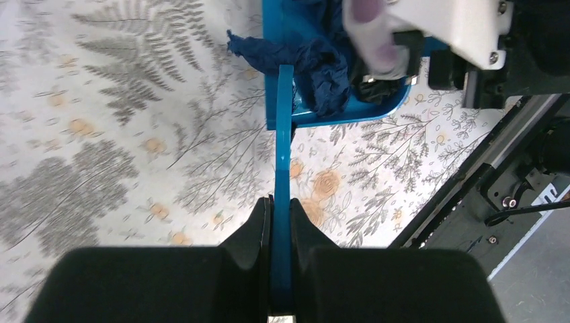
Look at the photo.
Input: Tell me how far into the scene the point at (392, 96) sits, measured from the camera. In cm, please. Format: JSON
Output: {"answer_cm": 22.4}
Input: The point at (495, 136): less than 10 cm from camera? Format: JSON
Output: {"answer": false}
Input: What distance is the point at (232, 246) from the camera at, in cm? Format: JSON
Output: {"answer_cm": 8.2}
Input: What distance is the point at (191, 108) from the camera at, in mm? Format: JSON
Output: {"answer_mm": 256}
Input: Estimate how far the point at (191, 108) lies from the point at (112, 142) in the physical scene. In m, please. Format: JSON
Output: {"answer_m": 0.073}
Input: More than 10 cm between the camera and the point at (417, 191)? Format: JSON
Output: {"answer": true}
